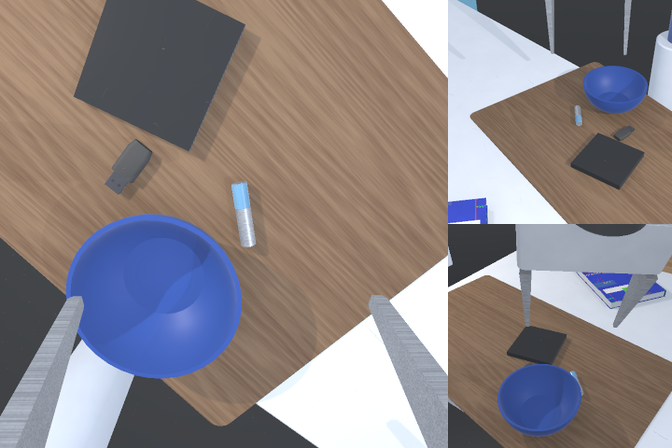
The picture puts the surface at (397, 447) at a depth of 12.0 inches.
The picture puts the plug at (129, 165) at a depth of 9.5 inches.
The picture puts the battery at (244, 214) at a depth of 9.7 inches.
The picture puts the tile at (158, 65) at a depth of 8.8 inches.
